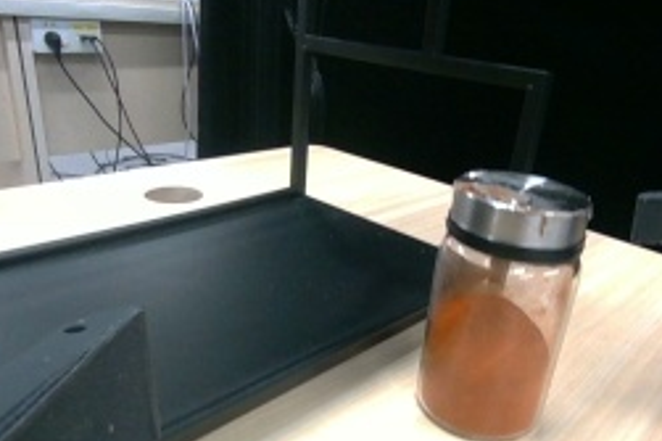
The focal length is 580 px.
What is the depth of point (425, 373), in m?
0.260
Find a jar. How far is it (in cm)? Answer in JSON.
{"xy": [502, 323], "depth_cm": 22.5}
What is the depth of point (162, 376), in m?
0.260
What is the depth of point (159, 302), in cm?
31.8
